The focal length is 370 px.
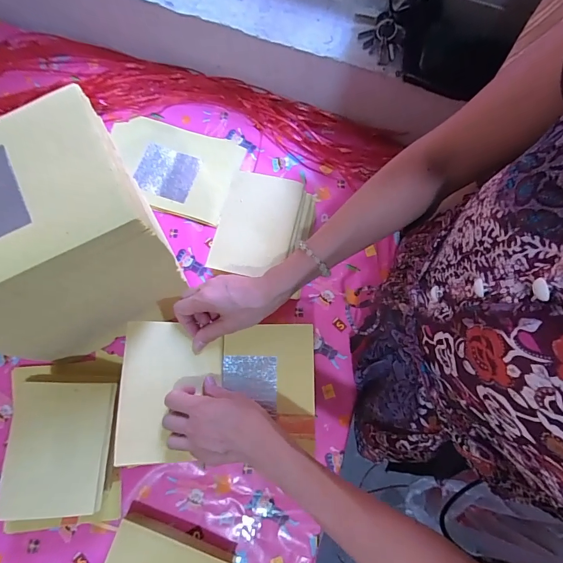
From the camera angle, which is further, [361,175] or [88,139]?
[361,175]

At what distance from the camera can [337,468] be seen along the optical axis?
21.97 inches

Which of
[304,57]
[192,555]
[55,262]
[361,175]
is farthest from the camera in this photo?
[361,175]

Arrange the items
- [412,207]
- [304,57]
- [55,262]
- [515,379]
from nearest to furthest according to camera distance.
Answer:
[515,379] → [55,262] → [412,207] → [304,57]

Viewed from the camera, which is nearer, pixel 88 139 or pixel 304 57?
pixel 88 139

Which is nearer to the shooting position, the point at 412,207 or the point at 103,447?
the point at 412,207

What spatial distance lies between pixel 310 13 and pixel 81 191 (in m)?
0.502

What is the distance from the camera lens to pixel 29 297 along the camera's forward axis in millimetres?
373

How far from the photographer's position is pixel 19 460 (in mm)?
460

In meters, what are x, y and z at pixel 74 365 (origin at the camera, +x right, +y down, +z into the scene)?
(-0.324, 0.131, 0.580)

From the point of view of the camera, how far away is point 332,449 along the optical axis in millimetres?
566

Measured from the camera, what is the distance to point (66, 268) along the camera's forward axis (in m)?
0.358

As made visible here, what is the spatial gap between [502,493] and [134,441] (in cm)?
37.4

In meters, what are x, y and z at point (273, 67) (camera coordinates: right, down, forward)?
(-0.015, -0.377, 0.653)

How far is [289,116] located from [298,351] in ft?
1.422

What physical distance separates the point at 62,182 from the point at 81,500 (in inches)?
15.55

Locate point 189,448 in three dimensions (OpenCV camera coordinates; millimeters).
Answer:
(-100, 181, 403)

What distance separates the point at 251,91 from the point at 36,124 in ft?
1.464

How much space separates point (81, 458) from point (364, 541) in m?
0.377

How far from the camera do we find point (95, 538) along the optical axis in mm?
528

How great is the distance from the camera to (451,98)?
57.3 cm

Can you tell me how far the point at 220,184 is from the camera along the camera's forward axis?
678 mm

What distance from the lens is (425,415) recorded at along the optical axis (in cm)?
41.0
